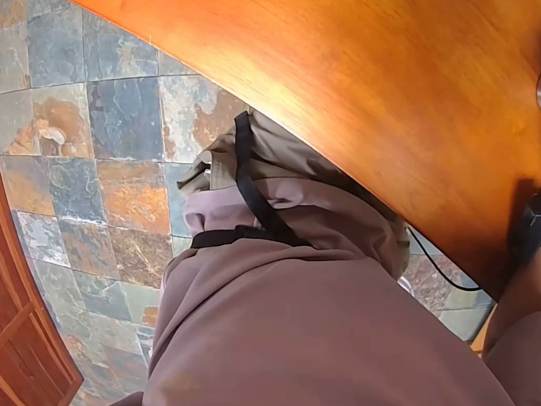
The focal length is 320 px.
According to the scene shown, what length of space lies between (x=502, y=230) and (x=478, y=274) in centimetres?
5.4

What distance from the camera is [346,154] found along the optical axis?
0.25 metres

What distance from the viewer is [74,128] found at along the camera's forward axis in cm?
103.1

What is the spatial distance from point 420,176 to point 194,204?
0.29 m

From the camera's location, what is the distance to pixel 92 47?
892 millimetres

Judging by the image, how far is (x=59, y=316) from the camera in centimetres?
156.9

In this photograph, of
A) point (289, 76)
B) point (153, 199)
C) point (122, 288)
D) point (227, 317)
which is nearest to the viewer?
point (289, 76)

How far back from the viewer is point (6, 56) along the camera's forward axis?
89.0cm

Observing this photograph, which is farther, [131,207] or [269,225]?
[131,207]

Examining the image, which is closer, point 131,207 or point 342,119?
point 342,119

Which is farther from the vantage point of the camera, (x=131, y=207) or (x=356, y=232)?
(x=131, y=207)

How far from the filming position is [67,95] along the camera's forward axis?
0.98 metres

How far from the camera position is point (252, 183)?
0.39 m

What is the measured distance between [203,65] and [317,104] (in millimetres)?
93

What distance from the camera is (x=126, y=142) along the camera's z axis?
41.83 inches

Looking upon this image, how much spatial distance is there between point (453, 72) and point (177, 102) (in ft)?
3.00

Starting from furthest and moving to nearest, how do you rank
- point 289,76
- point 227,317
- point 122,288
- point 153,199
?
point 122,288 > point 153,199 > point 227,317 > point 289,76

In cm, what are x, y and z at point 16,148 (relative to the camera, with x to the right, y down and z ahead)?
(-113.3, -23.6, 109.6)

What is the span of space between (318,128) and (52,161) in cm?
128.3

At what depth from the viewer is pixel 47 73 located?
0.92 m

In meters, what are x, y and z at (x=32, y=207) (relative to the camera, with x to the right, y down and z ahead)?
(-1.114, 0.034, 1.213)

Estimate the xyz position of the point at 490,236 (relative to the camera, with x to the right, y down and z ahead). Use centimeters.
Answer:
(22.2, 3.5, 26.5)

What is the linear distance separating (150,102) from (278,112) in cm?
88.7
